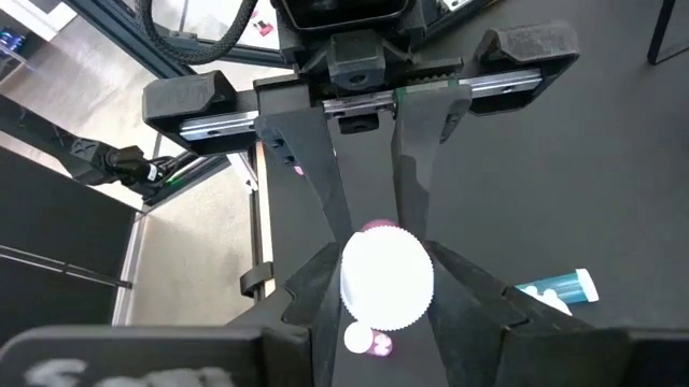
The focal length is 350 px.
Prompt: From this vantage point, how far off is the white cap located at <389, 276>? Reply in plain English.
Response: By my estimate, the white cap located at <389, 276> is 3.5 inches from the camera.

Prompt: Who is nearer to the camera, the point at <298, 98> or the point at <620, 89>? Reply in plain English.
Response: Measured from the camera, the closer of the point at <298, 98> and the point at <620, 89> is the point at <298, 98>.

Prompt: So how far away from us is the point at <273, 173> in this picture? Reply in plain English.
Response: The camera is separated from the point at <273, 173> by 22.7 inches.

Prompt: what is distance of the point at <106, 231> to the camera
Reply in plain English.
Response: The range from the camera to the point at <106, 231> is 83.0 inches.

